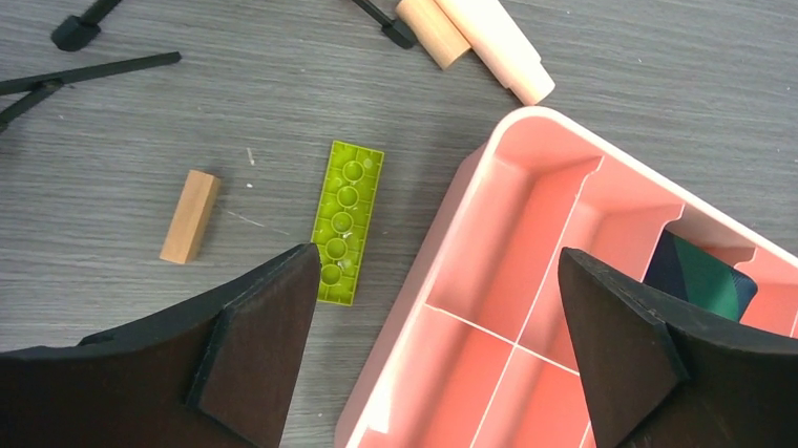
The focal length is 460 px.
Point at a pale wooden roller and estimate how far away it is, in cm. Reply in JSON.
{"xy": [440, 38], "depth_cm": 29.0}
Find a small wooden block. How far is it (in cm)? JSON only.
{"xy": [181, 248], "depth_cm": 24.0}
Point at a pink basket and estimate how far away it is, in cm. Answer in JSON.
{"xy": [468, 384], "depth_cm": 27.2}
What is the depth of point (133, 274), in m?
0.254
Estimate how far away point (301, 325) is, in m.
0.130
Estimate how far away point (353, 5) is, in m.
0.298
